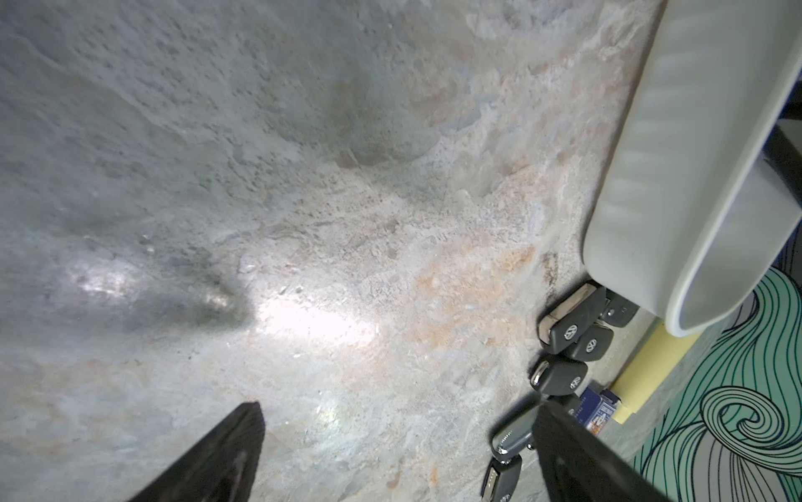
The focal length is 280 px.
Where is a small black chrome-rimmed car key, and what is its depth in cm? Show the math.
Pixel: (502, 475)
Opposite edges: (485, 475), (516, 482)
Apparent size = sqrt((516 - 485)**2 + (482 - 475)**2) = 32 px
Actual size ~ 3.2 cm
Distance from the camera = focal length * actual size / apparent size = 280 * 3.2 / 32 = 28.0 cm
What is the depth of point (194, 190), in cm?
9.2
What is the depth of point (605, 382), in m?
0.343
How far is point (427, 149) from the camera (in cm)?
12.4
